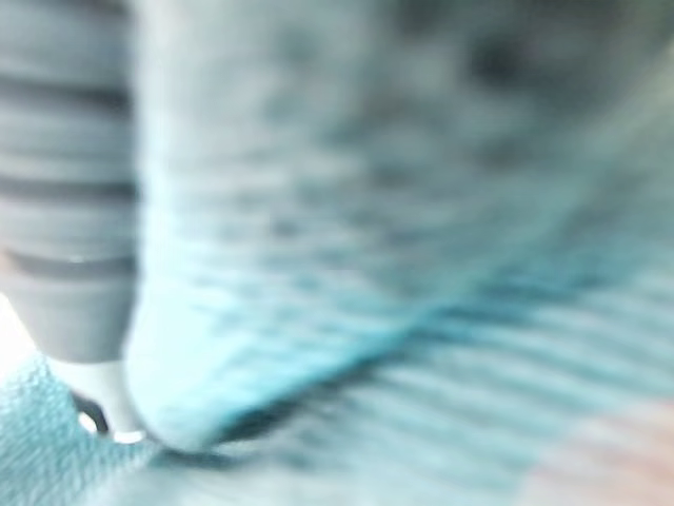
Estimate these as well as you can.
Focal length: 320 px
Find the real distance, not the image one, between pixel <333, 371> and pixel <111, 195>.
Options: 0.032 meters | 0.065 meters | 0.134 meters | 0.275 meters
0.065 meters
What's the depth to pixel <333, 371>?
Options: 0.075 meters | 0.048 meters
0.075 meters
Give an estimate of the distance between pixel <428, 286> and pixel <464, 245>.
0.011 meters.
